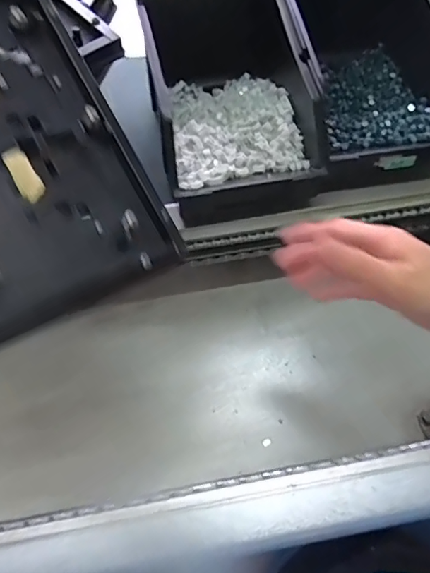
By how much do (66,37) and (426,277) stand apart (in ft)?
1.009

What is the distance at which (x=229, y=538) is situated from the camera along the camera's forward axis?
35.4 centimetres

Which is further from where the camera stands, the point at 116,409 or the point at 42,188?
the point at 116,409

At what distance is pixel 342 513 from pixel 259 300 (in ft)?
0.910

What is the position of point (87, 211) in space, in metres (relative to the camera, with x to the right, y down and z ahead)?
(-0.086, -0.050, 0.331)

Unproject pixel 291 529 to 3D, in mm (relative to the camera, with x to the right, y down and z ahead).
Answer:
(56, 180, 353)

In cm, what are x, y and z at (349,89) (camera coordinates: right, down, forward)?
(15.9, -23.3, 58.0)

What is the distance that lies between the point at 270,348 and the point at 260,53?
1.151 ft

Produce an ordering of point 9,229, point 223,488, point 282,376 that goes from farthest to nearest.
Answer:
point 282,376 → point 223,488 → point 9,229

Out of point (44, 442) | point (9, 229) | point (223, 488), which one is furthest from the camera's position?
point (44, 442)

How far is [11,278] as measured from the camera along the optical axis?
292 millimetres

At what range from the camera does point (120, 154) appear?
1.180 feet

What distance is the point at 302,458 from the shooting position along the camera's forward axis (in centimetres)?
49.5

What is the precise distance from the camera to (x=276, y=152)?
1.655ft

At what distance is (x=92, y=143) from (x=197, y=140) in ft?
0.536

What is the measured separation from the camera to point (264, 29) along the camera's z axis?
0.573m

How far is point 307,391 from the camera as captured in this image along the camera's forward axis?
52.9 centimetres

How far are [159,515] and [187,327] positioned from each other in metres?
0.238

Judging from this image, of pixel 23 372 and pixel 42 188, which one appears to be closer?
pixel 42 188

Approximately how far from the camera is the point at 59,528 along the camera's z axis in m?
0.366

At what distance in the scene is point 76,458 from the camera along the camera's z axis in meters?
0.495

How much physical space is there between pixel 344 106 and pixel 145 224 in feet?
1.067

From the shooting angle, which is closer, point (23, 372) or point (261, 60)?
point (23, 372)
